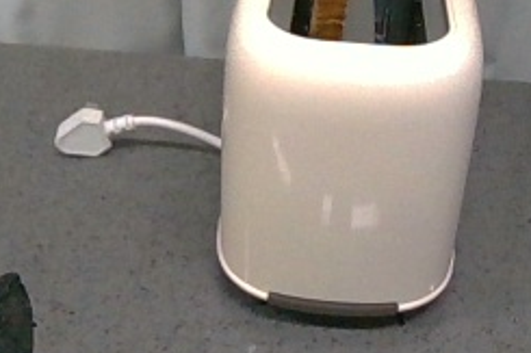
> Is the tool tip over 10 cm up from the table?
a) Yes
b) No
a) Yes
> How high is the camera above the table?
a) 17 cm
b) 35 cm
b) 35 cm
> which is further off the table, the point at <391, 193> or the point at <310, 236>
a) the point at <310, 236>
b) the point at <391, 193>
b) the point at <391, 193>
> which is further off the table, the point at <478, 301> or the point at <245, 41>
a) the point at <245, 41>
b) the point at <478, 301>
a) the point at <245, 41>
